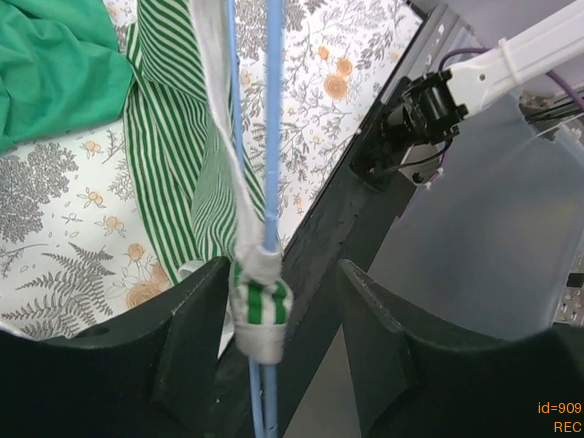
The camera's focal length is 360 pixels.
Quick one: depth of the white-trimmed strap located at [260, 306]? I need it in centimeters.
11.4 cm

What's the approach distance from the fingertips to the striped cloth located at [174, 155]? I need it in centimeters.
24.8 cm

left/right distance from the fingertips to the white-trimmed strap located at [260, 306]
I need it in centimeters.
left: 0.6 cm

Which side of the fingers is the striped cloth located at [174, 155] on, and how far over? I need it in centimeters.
left: 13.0 cm

